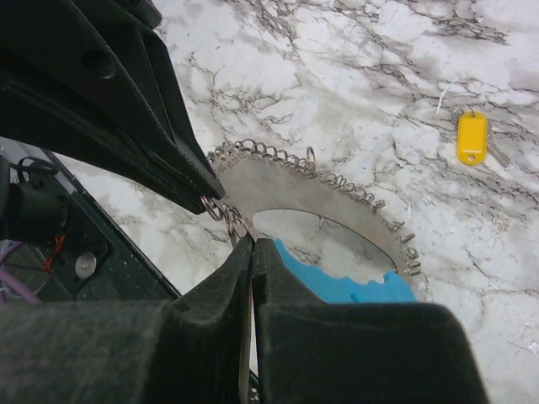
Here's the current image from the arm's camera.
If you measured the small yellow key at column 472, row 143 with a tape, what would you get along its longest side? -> 4.8 centimetres
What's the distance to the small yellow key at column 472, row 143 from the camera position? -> 28.0 centimetres
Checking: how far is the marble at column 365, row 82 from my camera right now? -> 33.2 centimetres
